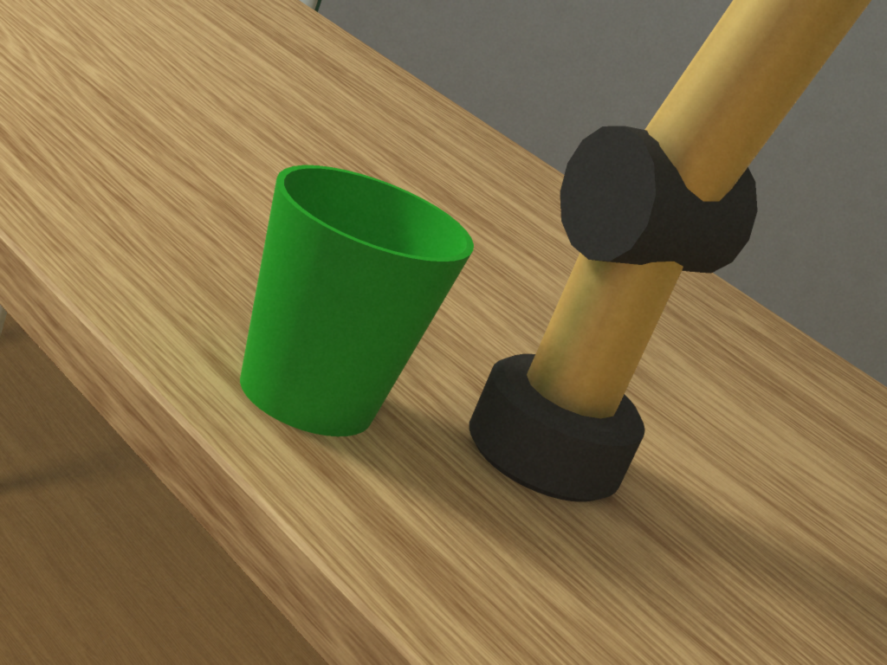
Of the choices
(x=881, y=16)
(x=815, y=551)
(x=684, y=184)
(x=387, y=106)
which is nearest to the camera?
(x=684, y=184)

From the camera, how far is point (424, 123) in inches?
42.21

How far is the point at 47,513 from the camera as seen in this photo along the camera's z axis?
2007 millimetres

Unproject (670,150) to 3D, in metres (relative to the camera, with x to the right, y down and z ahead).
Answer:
(0.087, -0.070, 0.567)

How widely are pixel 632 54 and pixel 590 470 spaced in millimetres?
3178

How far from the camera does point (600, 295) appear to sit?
59.4 cm

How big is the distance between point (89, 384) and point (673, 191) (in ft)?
0.814

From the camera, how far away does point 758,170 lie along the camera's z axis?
360.3 centimetres

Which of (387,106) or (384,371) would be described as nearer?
(384,371)

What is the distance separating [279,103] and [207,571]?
1.165 metres

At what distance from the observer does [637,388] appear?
760mm

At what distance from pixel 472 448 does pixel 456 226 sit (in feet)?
0.317

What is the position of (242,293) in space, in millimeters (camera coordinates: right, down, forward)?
(-93, -18, 687)

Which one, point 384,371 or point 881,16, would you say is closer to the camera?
point 384,371

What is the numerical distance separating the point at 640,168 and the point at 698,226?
0.034 meters

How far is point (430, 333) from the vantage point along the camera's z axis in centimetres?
72.5

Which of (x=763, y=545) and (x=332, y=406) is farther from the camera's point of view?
(x=763, y=545)

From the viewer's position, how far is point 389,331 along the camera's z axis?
0.569 metres

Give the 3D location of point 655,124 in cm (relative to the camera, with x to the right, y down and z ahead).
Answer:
(8.2, -8.1, 57.4)

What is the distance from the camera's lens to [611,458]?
24.02 inches

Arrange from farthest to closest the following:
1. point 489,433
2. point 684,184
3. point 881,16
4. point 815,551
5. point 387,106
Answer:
1. point 881,16
2. point 387,106
3. point 815,551
4. point 489,433
5. point 684,184

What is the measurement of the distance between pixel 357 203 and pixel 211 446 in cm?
12.8

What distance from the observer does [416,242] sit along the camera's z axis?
0.617 meters
